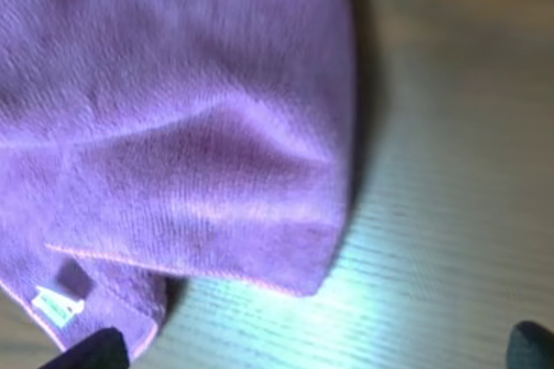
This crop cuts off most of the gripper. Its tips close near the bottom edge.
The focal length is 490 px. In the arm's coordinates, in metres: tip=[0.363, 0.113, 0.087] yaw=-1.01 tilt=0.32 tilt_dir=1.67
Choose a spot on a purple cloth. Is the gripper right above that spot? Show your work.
Purple cloth: at (91, 58)
Where the gripper would land: (382, 206)
Error right in the image ≈ -0.101 m
Error up in the image ≈ 0.053 m
Image right, in the arm's axes = (cos(yaw), sin(yaw)) = (cos(-1.01), sin(-1.01)) = (0.532, -0.847)
Image up, in the arm's axes = (-sin(yaw), cos(yaw)) = (0.847, 0.532)
Move = error right × image right + error up × image up = -0.101 × (0.532, -0.847) + 0.053 × (0.847, 0.532) = (-0.009, 0.114) m
New position = tip + move = (0.363, 0.113) + (-0.009, 0.114) = (0.354, 0.227) m
Length of the move = √((-0.009)² + 0.114²) = 0.114 m
Lined up (within 0.02 m)? 0.114 ≥ 0.02, so no
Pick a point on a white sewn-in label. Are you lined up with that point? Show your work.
White sewn-in label: at (55, 304)
Where the gripper would land: (382, 206)
Error right in the image ≈ -0.156 m
Error up in the image ≈ -0.065 m
Image right, in the arm's axes = (cos(yaw), sin(yaw)) = (cos(-1.01), sin(-1.01)) = (0.532, -0.847)
Image up, in the arm's axes = (-sin(yaw), cos(yaw)) = (0.847, 0.532)
Move = error right × image right + error up × image up = -0.156 × (0.532, -0.847) + (-0.065) × (0.847, 0.532) = (-0.138, 0.098) m
New position = tip + move = (0.363, 0.113) + (-0.138, 0.098) = (0.225, 0.211) m
Length of the move = √((-0.138)² + 0.098²) = 0.169 m
Lined up (within 0.02 m)? 0.169 ≥ 0.02, so no
